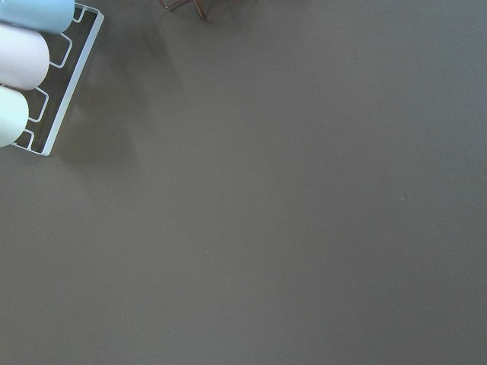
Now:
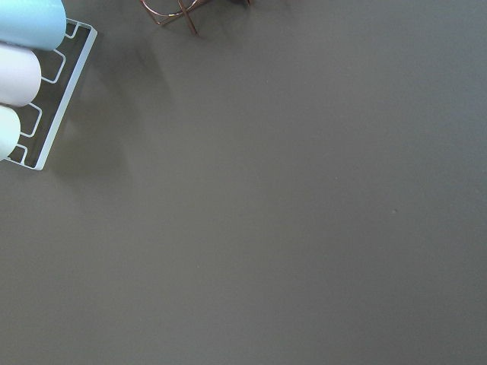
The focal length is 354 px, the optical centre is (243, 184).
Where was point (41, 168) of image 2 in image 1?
[48, 154]
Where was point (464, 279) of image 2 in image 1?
[473, 265]
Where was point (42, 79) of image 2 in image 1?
[50, 63]
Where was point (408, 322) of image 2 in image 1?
[417, 307]
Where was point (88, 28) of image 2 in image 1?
[95, 12]
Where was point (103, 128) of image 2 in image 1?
[111, 113]
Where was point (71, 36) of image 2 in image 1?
[77, 20]
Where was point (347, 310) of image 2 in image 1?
[356, 296]
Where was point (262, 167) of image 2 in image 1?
[272, 153]
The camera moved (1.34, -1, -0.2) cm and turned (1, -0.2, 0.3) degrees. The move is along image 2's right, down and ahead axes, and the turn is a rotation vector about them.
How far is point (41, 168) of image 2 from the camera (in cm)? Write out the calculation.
In image 1: (48, 154)
Lens distortion: small
Corrected for the turn = (48, 154) rotated by (-1, 0.2, -0.3) degrees = (50, 161)
Disparity in x = 50 − 41 = 9 px, too small to triangulate
Depth ≈ 51.4 cm
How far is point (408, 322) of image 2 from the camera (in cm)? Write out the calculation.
In image 1: (417, 307)
Lens distortion: small
Corrected for the turn = (417, 307) rotated by (-1, 0.2, -0.3) degrees = (420, 313)
Disparity in x = 420 − 408 = 12 px
Pixels from centre = 420 − 243 = 177 px
Depth = (focal length × move right − pixels from centre × move ahead) ÷ disparity = (354 × 1.34 − 177 × (-0.2)) ÷ 12 = (474.36 − (-35.4)) ÷ 12 = 509.76 ÷ 12 = 42.5 cm
